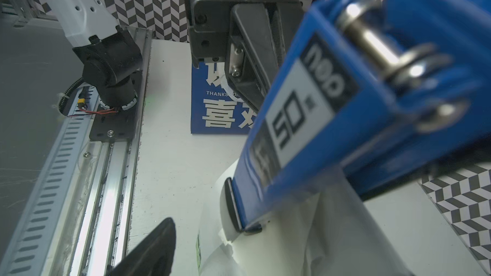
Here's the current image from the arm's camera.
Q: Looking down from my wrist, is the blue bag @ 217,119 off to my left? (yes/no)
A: Yes
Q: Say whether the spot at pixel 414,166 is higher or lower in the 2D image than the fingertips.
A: Higher
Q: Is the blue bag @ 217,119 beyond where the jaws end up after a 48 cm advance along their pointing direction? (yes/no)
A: No
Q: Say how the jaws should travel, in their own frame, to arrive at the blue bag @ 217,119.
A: Left by 5.5 cm / down by 9.1 cm / forward by 29.1 cm
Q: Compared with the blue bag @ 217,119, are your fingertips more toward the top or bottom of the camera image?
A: Bottom
